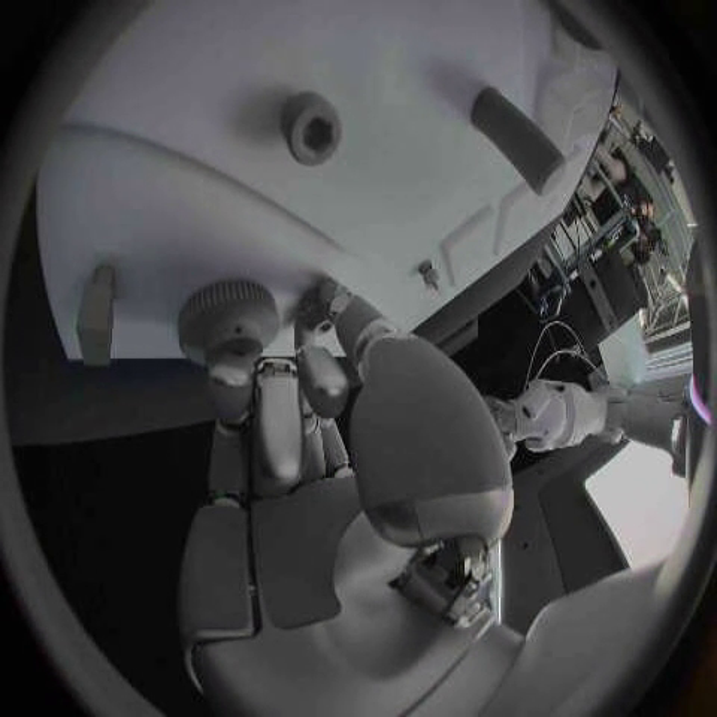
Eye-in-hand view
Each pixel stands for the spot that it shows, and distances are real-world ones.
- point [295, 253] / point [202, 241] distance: 1.8 inches
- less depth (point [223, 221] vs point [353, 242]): point [223, 221]
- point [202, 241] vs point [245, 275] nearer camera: point [202, 241]
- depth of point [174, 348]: 3.9 inches
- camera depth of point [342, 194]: 2.6 inches
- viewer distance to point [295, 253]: 3.7 inches
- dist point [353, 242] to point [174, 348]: 4.8 inches
